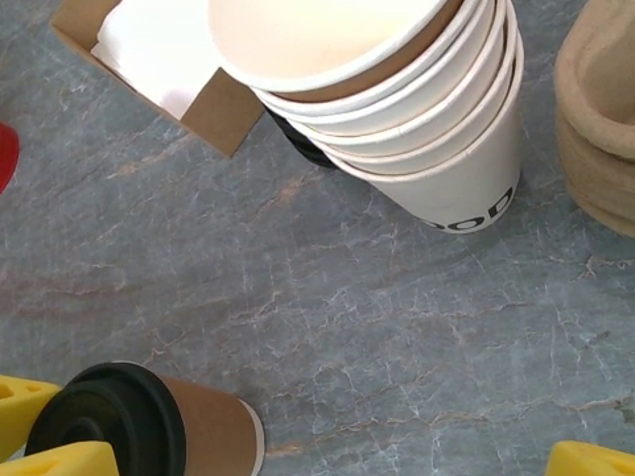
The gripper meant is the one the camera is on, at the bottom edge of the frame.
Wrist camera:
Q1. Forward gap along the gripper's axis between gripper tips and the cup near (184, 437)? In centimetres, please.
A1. 11.1 cm

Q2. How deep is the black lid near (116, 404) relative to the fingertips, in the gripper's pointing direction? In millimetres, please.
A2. 113 mm

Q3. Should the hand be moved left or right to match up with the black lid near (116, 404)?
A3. left

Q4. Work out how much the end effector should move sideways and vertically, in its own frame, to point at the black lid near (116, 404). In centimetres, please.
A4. 9.6 cm left / 8.2 cm down

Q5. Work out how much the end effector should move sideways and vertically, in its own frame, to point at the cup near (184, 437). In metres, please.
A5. 0.067 m left / 0.100 m down

